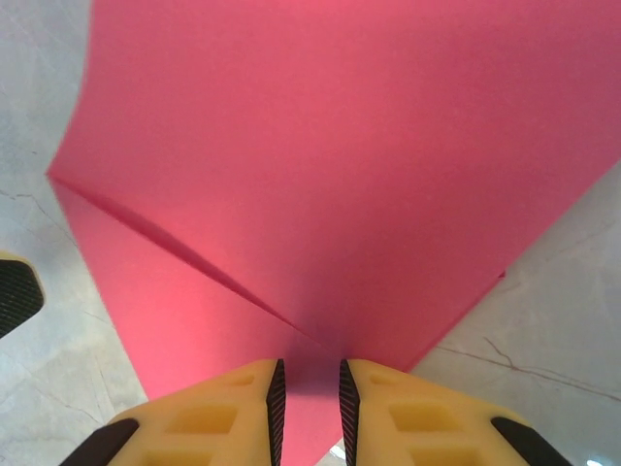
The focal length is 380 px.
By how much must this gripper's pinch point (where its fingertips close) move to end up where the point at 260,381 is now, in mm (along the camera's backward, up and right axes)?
(16, 5, -11)

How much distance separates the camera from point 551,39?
62 mm

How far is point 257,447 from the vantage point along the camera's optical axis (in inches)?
2.41

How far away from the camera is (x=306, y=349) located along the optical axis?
0.096m

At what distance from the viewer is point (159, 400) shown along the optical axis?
6.9 centimetres

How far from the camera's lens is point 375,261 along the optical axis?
8.2cm

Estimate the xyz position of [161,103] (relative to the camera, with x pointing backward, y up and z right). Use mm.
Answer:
(-103, 36, -39)

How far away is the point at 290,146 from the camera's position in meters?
0.086

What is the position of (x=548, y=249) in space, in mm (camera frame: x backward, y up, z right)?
(-70, -3, 45)

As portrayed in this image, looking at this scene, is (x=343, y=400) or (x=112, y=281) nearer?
(x=343, y=400)

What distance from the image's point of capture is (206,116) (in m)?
0.097

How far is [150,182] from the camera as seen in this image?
0.112 metres

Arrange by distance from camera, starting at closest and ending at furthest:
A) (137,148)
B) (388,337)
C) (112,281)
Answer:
(388,337), (137,148), (112,281)

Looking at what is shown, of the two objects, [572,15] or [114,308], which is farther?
[114,308]

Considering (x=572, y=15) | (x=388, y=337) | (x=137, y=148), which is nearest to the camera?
(x=572, y=15)

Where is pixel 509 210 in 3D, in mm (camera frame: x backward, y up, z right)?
(-70, 4, 38)

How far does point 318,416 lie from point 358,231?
53mm

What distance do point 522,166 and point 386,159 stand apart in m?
0.024

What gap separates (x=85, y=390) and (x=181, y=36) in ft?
0.467

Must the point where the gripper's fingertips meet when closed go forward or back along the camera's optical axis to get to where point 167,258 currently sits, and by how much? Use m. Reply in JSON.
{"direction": "forward", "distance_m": 0.023}

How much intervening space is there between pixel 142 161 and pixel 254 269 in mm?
48

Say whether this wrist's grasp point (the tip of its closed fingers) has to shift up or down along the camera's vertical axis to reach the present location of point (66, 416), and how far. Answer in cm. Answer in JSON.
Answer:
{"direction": "down", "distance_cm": 4.6}

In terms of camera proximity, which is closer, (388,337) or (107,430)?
(107,430)

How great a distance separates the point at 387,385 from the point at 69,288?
129mm

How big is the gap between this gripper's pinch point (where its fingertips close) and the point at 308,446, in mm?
26

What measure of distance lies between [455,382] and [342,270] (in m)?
0.035

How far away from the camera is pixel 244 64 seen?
8.8 centimetres
